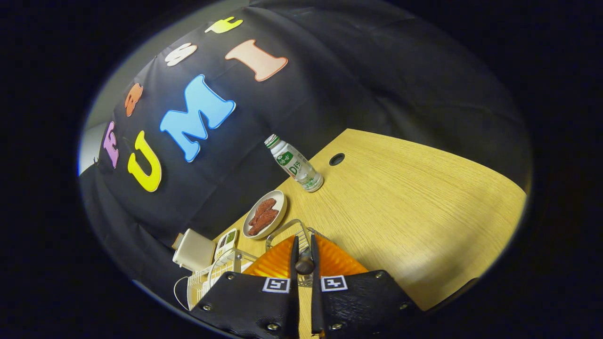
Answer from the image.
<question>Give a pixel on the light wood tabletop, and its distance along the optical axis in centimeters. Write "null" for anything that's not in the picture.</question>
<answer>(414, 212), 18.3 centimetres</answer>
